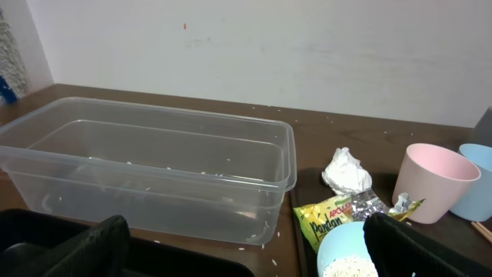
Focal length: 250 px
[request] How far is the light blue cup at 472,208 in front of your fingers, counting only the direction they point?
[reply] 0.175 m
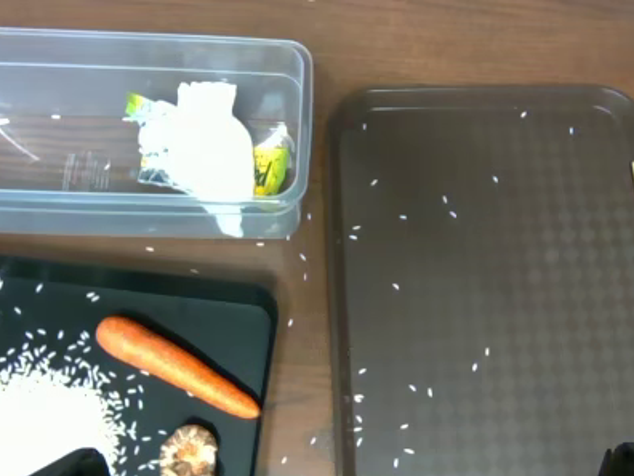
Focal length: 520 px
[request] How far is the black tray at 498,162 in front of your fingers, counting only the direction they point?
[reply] 0.404 m
